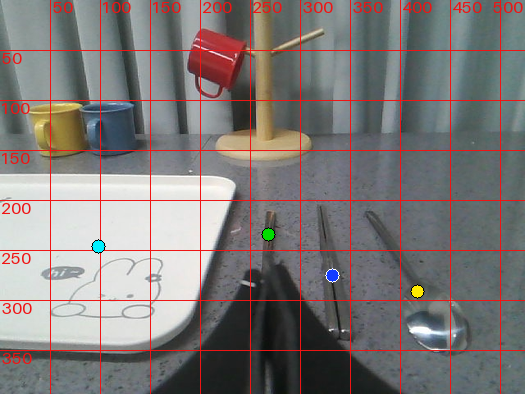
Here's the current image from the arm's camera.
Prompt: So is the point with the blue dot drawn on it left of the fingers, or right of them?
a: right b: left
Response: a

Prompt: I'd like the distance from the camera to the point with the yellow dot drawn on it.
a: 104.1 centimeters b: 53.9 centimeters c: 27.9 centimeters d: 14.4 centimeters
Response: c

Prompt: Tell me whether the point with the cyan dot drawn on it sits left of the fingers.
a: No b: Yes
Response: b

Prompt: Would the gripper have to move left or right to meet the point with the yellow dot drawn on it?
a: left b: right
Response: b

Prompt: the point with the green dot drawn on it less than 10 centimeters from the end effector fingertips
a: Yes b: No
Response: b

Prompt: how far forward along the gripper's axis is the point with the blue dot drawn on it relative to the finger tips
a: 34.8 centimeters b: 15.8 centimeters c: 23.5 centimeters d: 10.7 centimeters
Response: b

